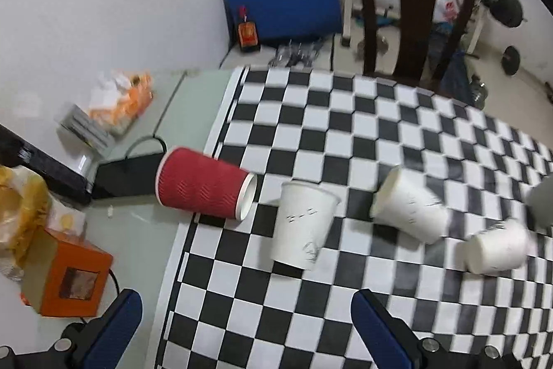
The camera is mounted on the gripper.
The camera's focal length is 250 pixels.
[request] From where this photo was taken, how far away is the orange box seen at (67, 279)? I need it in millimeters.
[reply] 295 mm
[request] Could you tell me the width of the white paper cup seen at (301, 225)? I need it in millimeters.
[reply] 62 mm
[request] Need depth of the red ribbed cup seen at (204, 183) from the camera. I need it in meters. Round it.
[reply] 0.30 m
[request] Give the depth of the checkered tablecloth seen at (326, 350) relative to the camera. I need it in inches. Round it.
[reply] 11 in
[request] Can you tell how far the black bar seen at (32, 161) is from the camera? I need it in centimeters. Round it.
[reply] 28 cm
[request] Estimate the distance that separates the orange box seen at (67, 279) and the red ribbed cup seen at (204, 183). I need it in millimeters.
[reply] 247 mm
